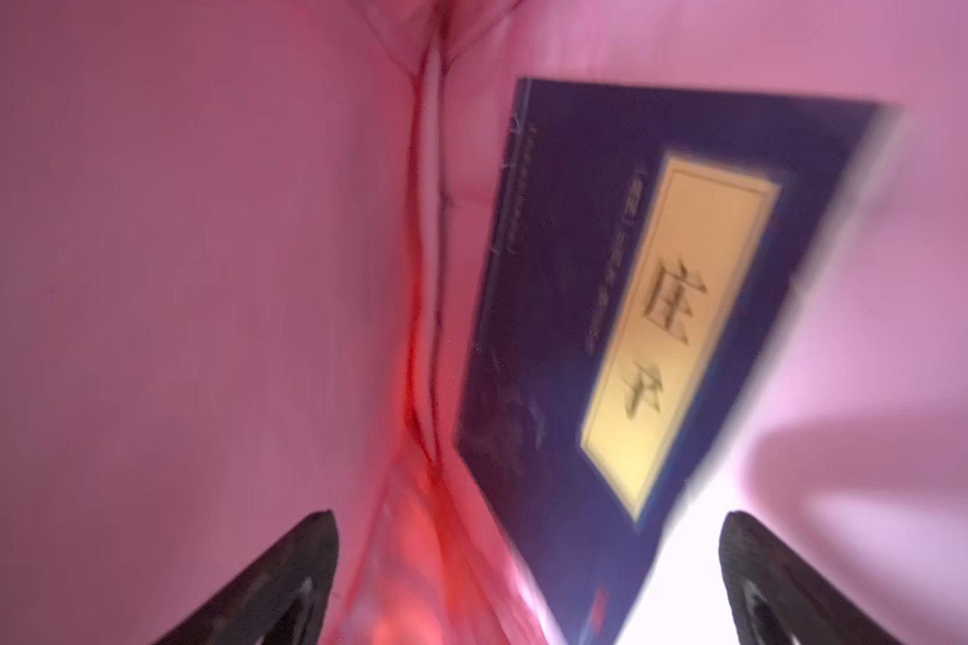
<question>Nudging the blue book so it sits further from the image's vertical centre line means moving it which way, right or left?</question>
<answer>right</answer>
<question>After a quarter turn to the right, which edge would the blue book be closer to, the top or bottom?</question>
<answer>bottom</answer>
